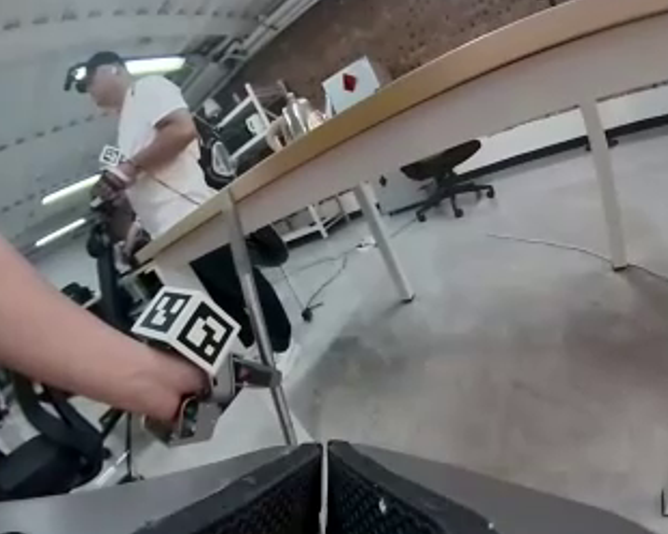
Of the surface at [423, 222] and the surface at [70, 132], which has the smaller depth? The surface at [423, 222]
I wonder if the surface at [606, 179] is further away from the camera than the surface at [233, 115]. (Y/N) N
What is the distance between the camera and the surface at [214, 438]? Approximately 45.3 inches
